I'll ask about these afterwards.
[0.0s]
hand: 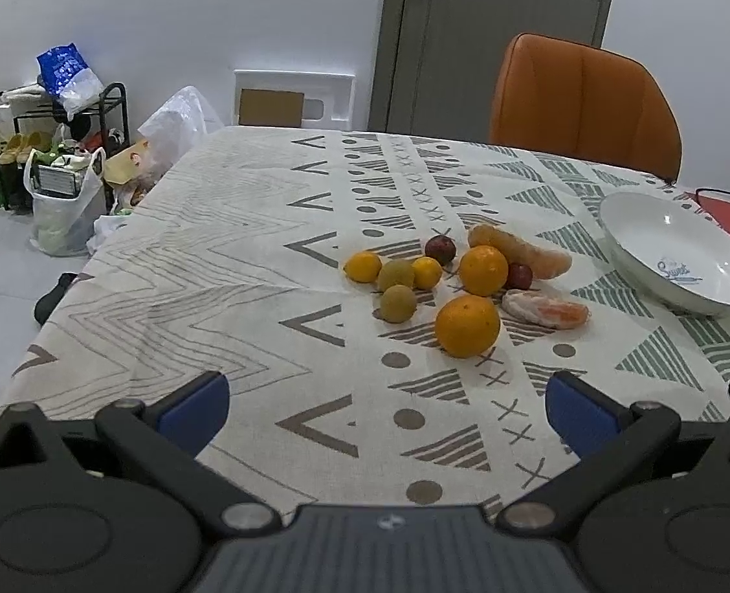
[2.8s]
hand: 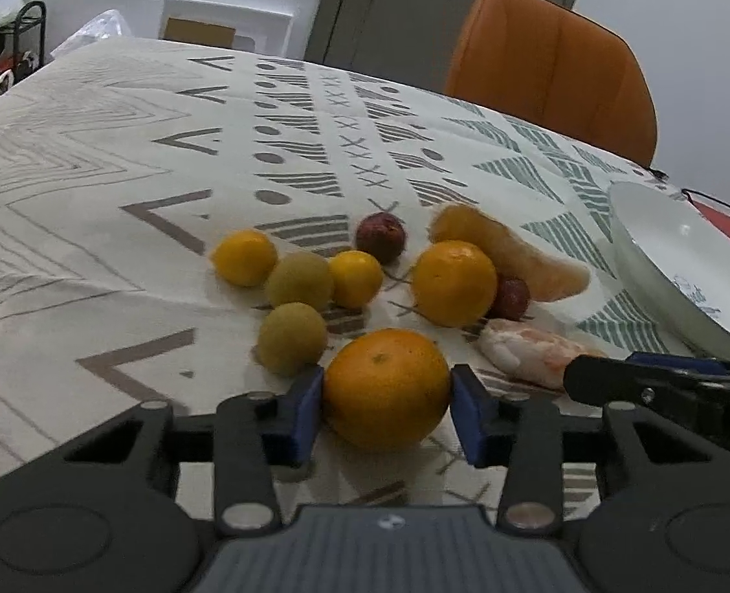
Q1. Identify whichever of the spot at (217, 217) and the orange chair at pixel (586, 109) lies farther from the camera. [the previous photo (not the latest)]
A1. I think the orange chair at pixel (586, 109).

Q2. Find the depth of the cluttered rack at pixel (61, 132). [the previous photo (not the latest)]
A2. Approximately 156.0 centimeters.

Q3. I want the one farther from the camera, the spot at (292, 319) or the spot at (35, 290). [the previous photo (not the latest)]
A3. The spot at (35, 290), I'd say.

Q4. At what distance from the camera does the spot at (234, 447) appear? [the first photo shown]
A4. That's 23.9 centimeters.

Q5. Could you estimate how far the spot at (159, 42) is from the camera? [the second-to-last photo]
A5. 154.0 centimeters.

